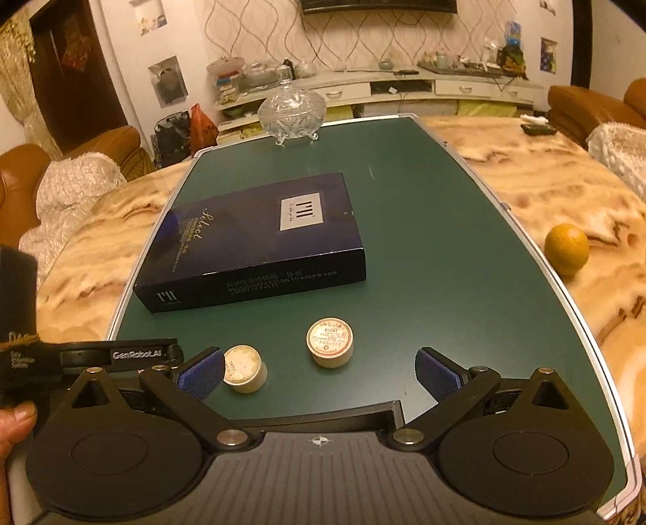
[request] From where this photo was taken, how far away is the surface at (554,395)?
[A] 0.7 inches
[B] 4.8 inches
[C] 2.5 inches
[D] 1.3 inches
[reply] C
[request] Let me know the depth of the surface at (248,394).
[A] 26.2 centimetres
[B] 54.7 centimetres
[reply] A
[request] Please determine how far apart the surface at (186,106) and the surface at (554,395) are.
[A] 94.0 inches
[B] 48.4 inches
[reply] A
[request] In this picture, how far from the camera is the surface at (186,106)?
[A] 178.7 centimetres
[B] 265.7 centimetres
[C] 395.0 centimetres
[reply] A
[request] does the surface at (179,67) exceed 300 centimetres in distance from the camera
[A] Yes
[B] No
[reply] B
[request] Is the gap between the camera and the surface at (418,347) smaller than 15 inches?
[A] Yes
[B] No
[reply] A
